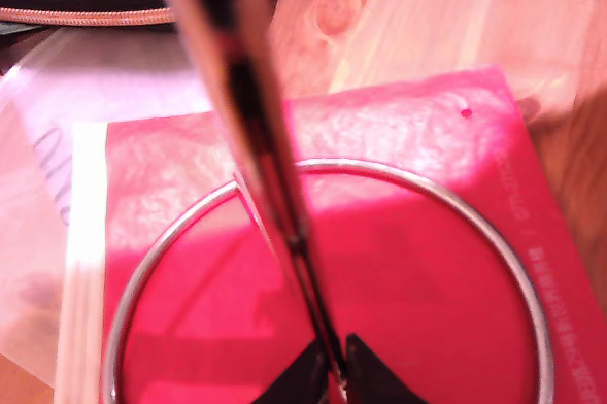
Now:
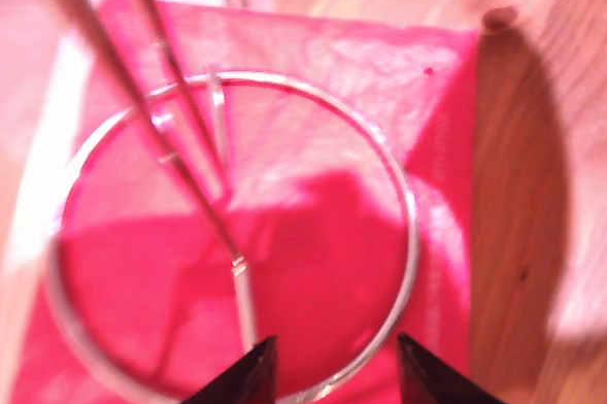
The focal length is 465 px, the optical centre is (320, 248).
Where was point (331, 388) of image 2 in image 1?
out of view
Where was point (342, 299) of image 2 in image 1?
out of view
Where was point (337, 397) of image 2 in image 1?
out of view
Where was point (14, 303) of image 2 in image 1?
out of view
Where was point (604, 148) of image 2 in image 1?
out of view
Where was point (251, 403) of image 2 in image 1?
on the gripper
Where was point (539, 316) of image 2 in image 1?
out of view
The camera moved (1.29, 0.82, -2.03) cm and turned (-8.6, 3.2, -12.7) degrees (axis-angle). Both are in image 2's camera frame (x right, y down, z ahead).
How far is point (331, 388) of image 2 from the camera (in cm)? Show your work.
Same point in image 1: out of view, so can't triangulate
Estimated depth ~ 16.0 cm
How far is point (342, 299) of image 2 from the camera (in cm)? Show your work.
Same point in image 1: out of view, so can't triangulate
Estimated depth ~ 16.7 cm
